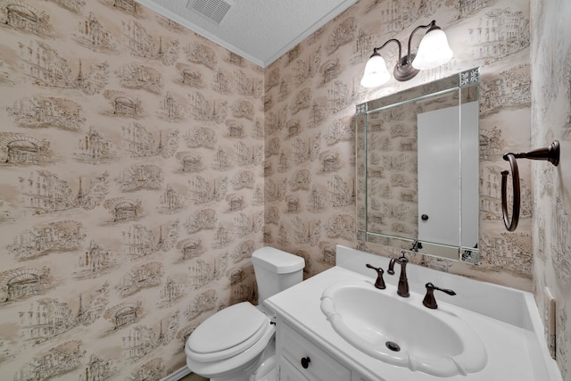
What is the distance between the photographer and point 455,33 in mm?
859

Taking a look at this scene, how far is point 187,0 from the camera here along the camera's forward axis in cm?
119

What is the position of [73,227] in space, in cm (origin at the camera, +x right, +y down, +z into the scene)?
(-104, 18, 99)

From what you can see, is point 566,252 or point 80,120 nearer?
point 566,252

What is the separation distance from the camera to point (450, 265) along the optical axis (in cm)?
87

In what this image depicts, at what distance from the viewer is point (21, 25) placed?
0.89 m

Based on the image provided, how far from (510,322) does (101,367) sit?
6.08 feet

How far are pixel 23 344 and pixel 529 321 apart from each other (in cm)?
195

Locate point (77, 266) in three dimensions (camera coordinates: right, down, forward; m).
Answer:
(-1.03, 0.37, 1.00)

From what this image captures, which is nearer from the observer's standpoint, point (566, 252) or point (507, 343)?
point (566, 252)

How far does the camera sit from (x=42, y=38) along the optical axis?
0.93 m

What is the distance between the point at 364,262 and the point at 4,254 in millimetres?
1638

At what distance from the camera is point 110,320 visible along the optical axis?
3.57 ft

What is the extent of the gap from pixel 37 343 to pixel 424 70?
2.16 meters

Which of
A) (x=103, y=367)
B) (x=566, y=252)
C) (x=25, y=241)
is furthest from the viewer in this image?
(x=103, y=367)

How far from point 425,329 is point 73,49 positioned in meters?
2.00

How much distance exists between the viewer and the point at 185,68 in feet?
4.42

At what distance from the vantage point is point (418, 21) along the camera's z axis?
0.95 m

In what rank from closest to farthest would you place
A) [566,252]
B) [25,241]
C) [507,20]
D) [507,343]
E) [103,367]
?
[566,252]
[507,343]
[507,20]
[25,241]
[103,367]

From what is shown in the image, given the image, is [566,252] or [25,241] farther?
[25,241]

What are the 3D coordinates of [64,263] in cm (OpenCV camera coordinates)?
(-106, 35, 97)

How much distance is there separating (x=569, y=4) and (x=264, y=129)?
1628 mm

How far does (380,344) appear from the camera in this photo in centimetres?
82
